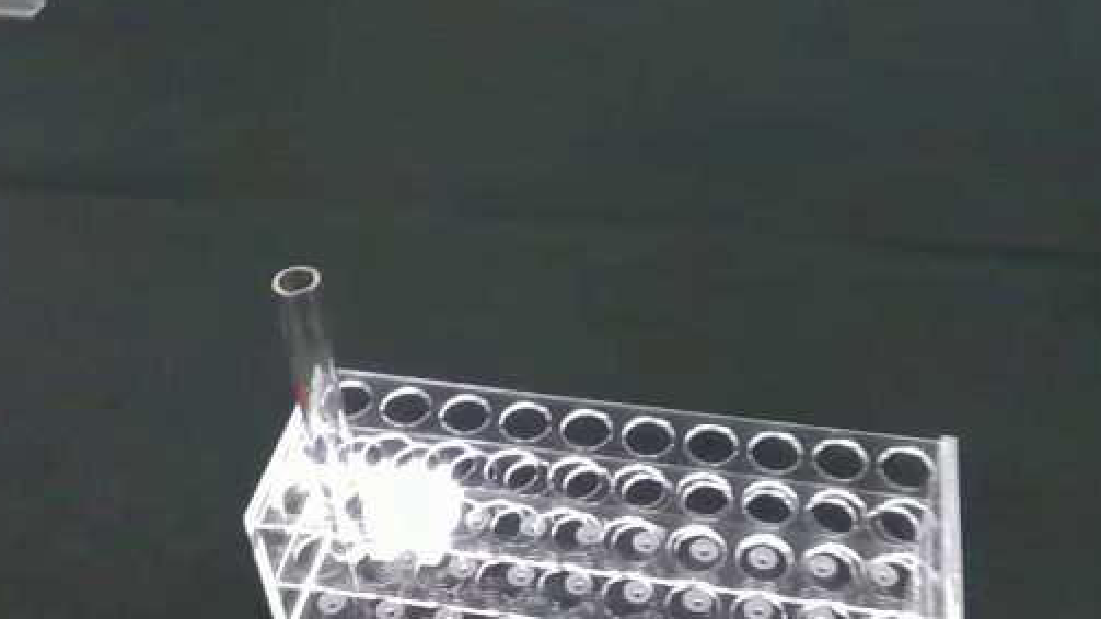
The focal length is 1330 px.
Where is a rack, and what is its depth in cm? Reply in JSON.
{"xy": [603, 545], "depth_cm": 51.5}
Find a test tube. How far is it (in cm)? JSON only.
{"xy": [305, 355], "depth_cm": 46.8}
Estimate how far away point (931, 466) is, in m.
0.51
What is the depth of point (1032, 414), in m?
0.60
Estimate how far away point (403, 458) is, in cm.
51.9
